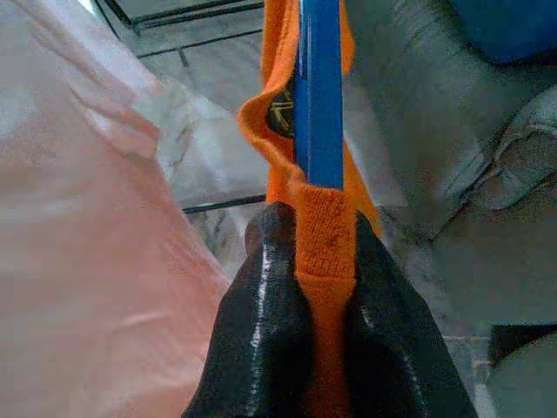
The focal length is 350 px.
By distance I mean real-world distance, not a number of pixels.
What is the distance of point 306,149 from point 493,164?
0.471m

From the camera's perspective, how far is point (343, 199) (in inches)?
2.46

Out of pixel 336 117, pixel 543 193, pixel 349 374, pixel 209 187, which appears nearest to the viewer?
pixel 349 374

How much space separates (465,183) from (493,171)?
0.166 ft

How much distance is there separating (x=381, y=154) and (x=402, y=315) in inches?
35.58

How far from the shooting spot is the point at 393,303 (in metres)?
0.061

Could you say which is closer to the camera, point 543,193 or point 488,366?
point 543,193

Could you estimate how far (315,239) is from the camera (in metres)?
0.061

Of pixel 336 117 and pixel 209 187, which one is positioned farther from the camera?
pixel 209 187

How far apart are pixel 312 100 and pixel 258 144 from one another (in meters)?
0.017

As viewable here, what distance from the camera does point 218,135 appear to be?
965 mm

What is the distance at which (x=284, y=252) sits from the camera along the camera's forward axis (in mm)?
66

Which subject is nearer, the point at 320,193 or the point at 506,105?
the point at 320,193

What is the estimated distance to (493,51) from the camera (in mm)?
441

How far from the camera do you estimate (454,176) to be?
52.6cm

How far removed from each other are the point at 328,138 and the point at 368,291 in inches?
1.43

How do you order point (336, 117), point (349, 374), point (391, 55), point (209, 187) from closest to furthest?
point (349, 374)
point (336, 117)
point (391, 55)
point (209, 187)

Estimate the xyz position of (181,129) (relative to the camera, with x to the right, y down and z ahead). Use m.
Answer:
(-0.269, -0.209, 0.972)

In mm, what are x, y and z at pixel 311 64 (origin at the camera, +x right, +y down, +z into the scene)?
(8, -35, 88)

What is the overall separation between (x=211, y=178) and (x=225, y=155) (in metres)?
0.075

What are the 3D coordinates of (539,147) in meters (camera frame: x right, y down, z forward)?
(0.288, -0.064, 0.389)

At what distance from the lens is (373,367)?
0.057m

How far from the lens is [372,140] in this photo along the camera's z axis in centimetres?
94.8
